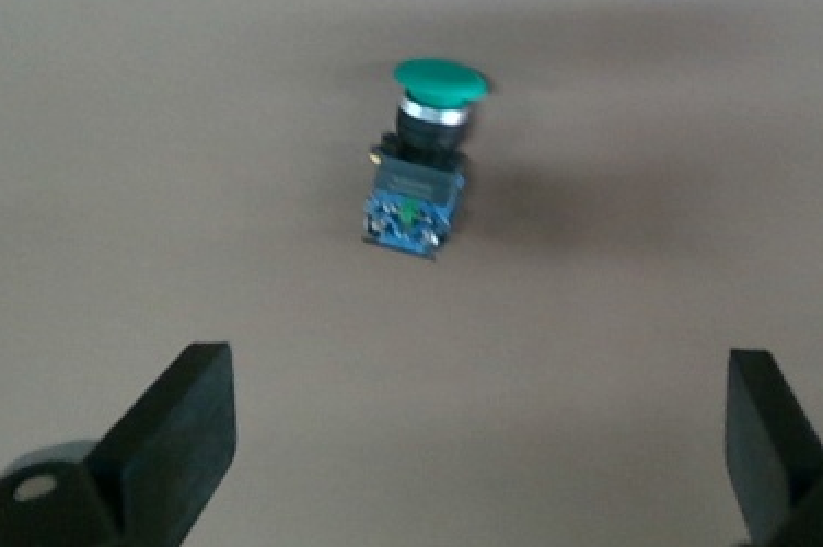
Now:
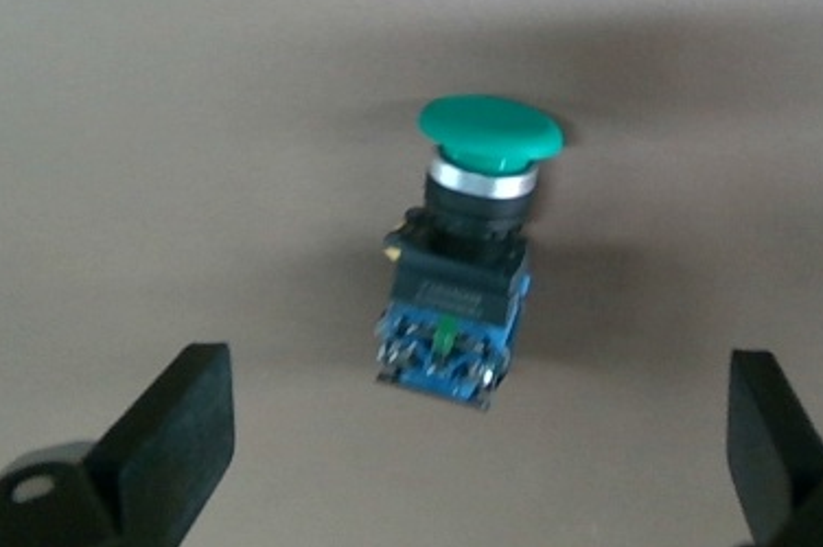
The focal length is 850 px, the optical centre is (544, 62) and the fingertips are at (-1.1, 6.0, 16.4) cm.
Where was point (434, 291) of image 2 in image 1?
[401, 183]
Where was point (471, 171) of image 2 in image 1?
[427, 106]
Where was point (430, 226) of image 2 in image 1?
[399, 142]
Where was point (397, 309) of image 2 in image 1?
[376, 195]
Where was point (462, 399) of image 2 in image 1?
[420, 254]
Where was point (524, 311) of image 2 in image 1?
[460, 200]
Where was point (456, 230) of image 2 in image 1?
[416, 144]
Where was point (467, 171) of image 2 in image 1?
[424, 106]
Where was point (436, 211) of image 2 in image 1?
[404, 131]
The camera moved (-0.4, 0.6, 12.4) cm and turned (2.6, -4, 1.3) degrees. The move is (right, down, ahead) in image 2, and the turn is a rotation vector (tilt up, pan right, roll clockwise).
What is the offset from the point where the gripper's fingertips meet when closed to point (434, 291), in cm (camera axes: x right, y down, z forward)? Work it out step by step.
Match in image 1: (401, 183)
Lens distortion: small
Without the rotation = (401, 183) rotated by (-2.6, 4, -1.3) degrees = (464, 224)
Shift in y = 224 - 291 = -67 px
Pixels from centre = 224 - 62 = 162 px
Depth = (focal length · move down - pixels from centre · move ahead) / shift = (850 · 0.6 - 162 · 12.4) / (-67) = (510 - 2008.8) / (-67) = -1498.8 / (-67) = 22.4 cm
Right of the camera = (x - centre x) · depth / focal length = (434 - 544) · 22.4 / 850 = -2.9 cm
Down from the camera = (y - centre y) · depth / focal length = (291 - 62) · 22.4 / 850 = 6.0 cm
From the fingertips = (right, down, depth) - fingertips = (-2.9, 6.0, 22.4) - (-1.1, 6.0, 16.4) = (-1.8, 0.0, 6.0) cm
Between the fingers? no
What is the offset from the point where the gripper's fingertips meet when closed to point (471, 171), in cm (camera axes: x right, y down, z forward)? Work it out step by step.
Match in image 1: (427, 106)
Lens distortion: small
Without the rotation = (427, 106) rotated by (-2.6, 4, -1.3) degrees = (488, 146)
Shift in y = 146 - 171 = -25 px
Pixels from centre = 146 - 62 = 84 px
Depth = (focal length · move down - pixels from centre · move ahead) / shift = (850 · 0.6 - 84 · 12.4) / (-25) = (510 - 1041.6) / (-25) = -531.6 / (-25) = 21.3 cm
Right of the camera = (x - centre x) · depth / focal length = (471 - 544) · 21.3 / 850 = -1.8 cm
Down from the camera = (y - centre y) · depth / focal length = (171 - 62) · 21.3 / 850 = 2.7 cm
From the fingertips = (right, down, depth) - fingertips = (-1.8, 2.7, 21.3) - (-1.1, 6.0, 16.4) = (-0.7, -3.3, 4.9) cm
Between the fingers? no
